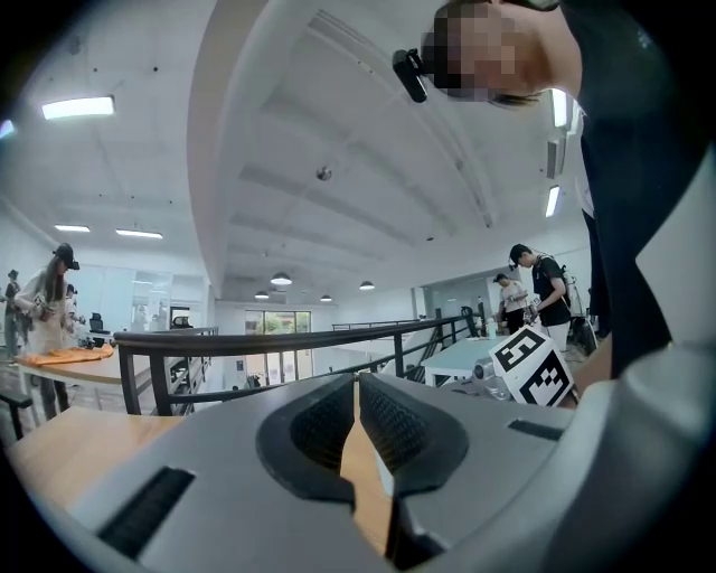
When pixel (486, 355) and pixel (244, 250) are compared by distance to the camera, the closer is pixel (486, 355).
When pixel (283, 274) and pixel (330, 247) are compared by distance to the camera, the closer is pixel (283, 274).
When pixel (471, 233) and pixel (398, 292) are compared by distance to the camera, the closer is pixel (471, 233).
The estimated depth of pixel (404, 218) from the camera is 4.49 m.
